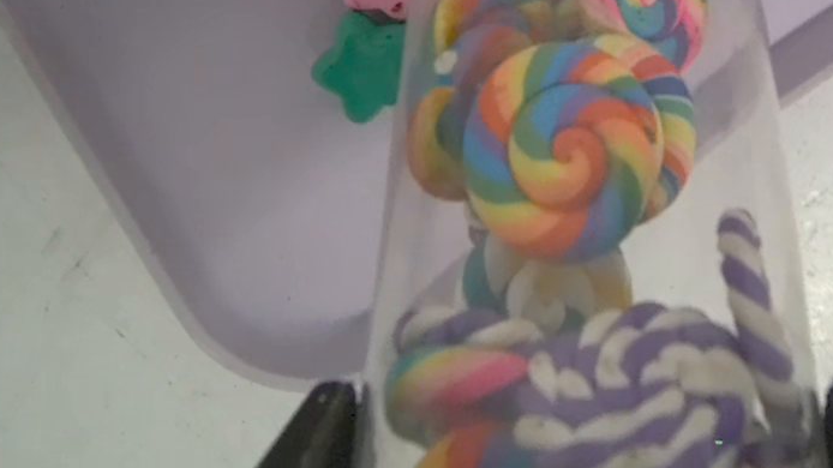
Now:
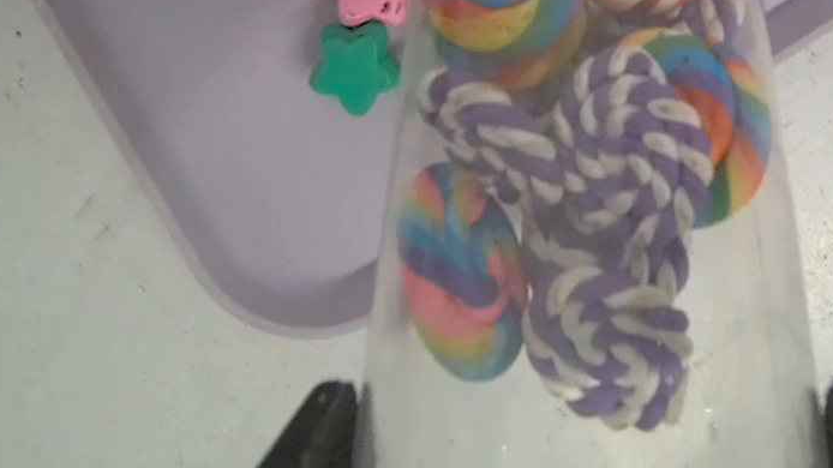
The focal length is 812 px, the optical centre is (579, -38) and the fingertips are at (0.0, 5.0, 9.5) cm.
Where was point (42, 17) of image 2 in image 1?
out of view
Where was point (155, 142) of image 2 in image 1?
[130, 162]
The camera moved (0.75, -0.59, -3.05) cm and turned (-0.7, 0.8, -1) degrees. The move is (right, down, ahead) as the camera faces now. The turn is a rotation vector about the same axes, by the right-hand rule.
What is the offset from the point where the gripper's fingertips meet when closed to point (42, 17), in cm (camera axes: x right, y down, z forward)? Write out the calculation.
Match in image 1: out of view, so can't triangulate
Depth by eye ≈ 19.9 cm
Right of the camera = (x − centre x) × depth ÷ focal length = (42 − 579) × 19.9 ÷ 812 = -13.2 cm
Down from the camera = (y − centre y) × depth ÷ focal length = (17 − (-38)) × 19.9 ÷ 812 = 1.3 cm
From the fingertips = (right, down, depth) − fingertips = (-13.2, 1.3, 19.9) − (0.0, 5.0, 9.5) = (-13.2, -3.7, 10.4) cm
If I closed now, would that point be between the fingertips? no
